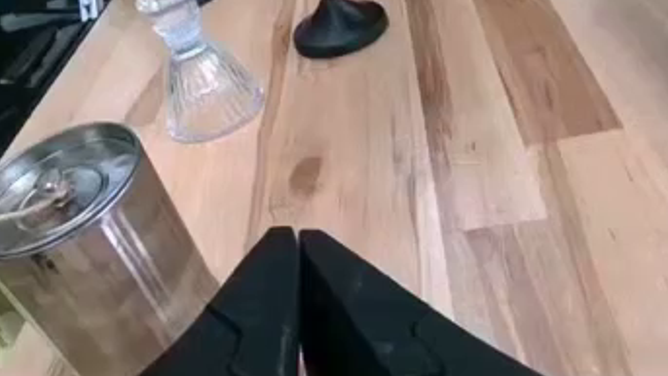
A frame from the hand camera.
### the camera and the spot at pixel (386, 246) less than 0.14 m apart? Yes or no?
no

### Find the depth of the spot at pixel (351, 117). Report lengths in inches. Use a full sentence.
The distance from the camera to the spot at pixel (351, 117) is 14.7 in.

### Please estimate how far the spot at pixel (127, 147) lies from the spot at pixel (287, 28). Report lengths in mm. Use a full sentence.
The Euclidean distance from the spot at pixel (127, 147) to the spot at pixel (287, 28) measures 282 mm.

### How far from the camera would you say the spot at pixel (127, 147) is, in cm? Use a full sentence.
The z-distance from the camera to the spot at pixel (127, 147) is 23.0 cm.

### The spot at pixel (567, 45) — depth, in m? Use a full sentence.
The distance from the camera to the spot at pixel (567, 45) is 0.370 m.

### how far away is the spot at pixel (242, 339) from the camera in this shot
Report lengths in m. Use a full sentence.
In camera coordinates, the spot at pixel (242, 339) has a depth of 0.067 m.

